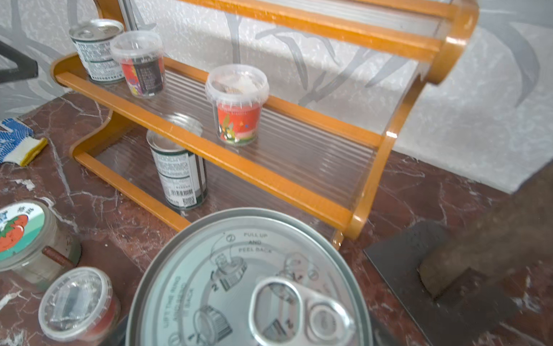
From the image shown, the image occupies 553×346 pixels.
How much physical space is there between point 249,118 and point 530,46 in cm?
45.7

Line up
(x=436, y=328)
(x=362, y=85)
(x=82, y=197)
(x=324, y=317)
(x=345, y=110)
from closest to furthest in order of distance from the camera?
(x=324, y=317), (x=436, y=328), (x=82, y=197), (x=362, y=85), (x=345, y=110)

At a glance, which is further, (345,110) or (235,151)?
(345,110)

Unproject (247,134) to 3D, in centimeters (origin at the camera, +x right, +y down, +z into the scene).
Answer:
(-3.5, -4.3, 28.3)

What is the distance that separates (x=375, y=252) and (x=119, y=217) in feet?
1.367

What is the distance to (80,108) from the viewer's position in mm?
545

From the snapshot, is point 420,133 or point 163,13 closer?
point 420,133

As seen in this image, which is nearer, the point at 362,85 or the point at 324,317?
the point at 324,317

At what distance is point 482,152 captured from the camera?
0.534 m

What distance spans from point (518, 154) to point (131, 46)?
68.8cm

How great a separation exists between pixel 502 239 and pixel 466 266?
0.173 ft

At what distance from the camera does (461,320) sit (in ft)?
1.150

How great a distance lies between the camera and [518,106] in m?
0.468

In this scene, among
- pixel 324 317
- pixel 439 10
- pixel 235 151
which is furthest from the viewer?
pixel 235 151

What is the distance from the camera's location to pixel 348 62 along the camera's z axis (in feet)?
1.762

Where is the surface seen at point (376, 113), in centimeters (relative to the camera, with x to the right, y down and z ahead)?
(21.9, -12.5, 57.6)

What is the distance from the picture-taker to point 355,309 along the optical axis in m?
0.077

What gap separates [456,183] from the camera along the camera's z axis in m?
0.516

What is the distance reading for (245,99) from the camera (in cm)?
24.4

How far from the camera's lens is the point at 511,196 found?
0.276 meters

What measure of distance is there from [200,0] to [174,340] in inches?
9.33

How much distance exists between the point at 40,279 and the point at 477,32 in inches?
28.63

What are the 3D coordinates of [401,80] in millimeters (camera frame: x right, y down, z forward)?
(245, -172, 517)
